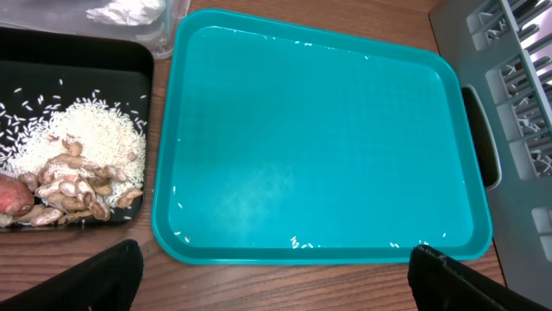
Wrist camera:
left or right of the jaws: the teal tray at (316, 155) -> Right.
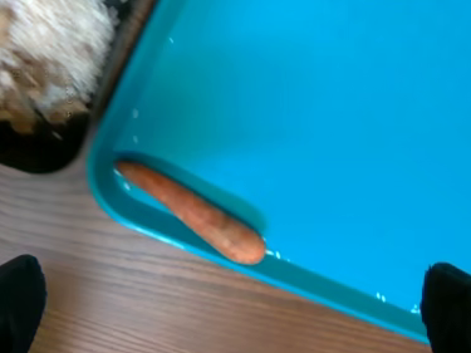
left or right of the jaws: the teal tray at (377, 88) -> Right.
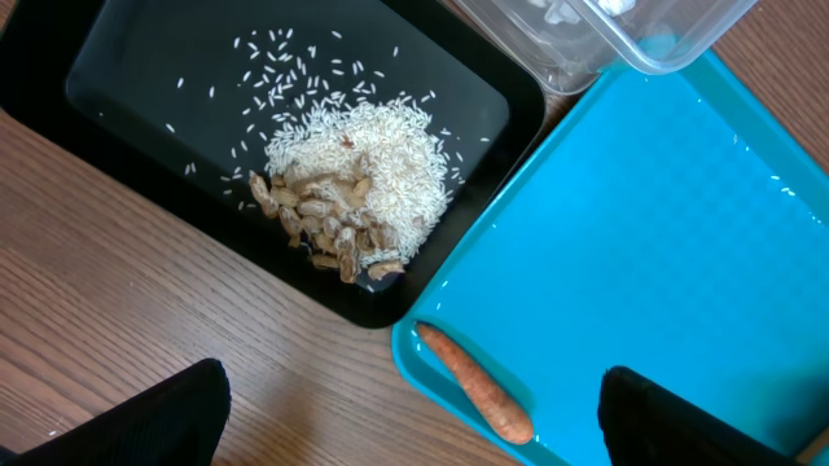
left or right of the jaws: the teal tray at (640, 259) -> Right.
